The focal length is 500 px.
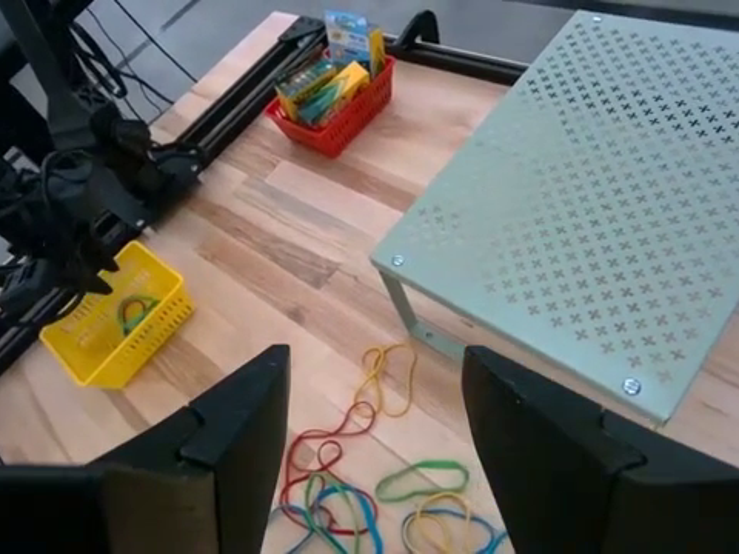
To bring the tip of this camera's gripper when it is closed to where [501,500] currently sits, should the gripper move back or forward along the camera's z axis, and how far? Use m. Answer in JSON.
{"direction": "back", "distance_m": 0.019}

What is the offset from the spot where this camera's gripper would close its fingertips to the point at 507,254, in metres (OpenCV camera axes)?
(0.094, -0.035, 0.249)

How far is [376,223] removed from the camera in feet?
1.899

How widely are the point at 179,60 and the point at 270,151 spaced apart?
7.896ft

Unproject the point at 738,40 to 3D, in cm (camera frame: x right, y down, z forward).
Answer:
(28.2, -18.2, 40.6)

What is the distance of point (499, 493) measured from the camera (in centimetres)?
9.0

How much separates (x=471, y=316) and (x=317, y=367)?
20.7 centimetres

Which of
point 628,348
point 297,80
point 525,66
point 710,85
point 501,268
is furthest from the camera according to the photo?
point 525,66

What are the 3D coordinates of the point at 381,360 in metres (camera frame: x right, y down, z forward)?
(0.010, 0.082, 0.487)

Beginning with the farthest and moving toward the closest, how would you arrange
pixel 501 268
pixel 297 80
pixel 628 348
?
pixel 297 80, pixel 501 268, pixel 628 348

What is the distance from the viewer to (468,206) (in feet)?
1.275

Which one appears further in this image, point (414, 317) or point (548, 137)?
point (414, 317)

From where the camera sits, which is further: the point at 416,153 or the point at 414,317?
the point at 416,153

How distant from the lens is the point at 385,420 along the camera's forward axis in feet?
1.493

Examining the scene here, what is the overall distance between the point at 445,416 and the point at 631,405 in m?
0.181

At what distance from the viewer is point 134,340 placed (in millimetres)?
512

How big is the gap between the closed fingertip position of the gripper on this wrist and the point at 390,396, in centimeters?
36.9

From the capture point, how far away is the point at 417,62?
0.716 meters

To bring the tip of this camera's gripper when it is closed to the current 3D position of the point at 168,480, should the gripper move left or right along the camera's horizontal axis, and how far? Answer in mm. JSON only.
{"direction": "left", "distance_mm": 21}

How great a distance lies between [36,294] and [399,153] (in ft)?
1.406

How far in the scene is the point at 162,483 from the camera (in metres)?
0.045

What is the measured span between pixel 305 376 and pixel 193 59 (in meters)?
2.652

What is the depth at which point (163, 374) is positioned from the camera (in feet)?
1.758

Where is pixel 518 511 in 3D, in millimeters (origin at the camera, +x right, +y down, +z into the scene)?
(24, 39, 83)

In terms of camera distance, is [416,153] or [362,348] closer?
[362,348]

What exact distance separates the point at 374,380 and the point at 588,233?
0.231 m

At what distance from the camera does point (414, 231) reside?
389mm
